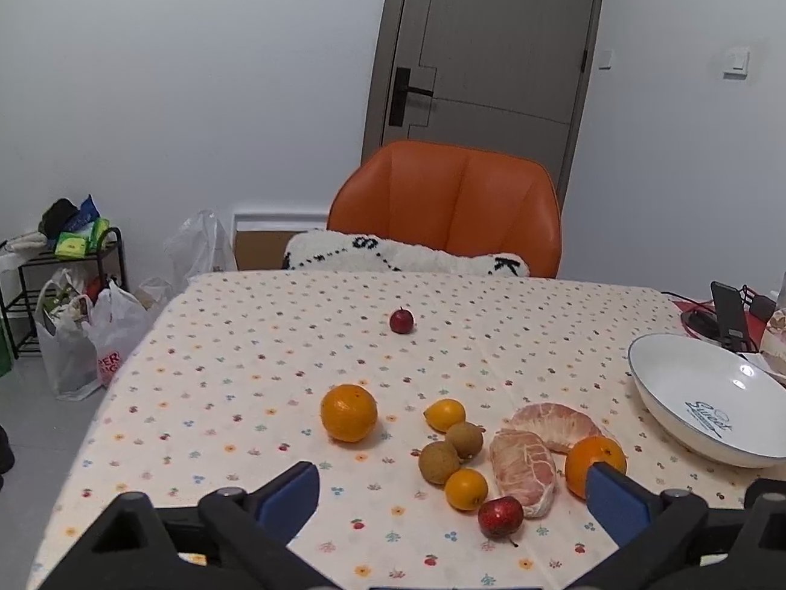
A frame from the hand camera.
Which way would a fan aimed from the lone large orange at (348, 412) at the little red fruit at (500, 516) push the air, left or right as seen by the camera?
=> right
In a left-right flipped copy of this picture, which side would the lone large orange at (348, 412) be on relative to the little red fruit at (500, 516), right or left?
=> right
